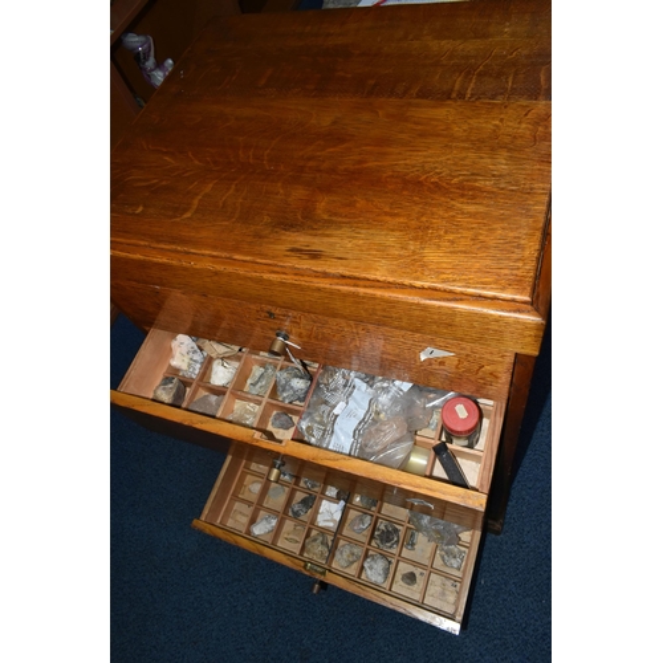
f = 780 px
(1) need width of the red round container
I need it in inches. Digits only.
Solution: 1.8
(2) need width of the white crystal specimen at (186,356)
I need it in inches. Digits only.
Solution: 1.7
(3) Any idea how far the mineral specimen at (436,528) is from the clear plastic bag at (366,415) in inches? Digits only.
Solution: 8.8
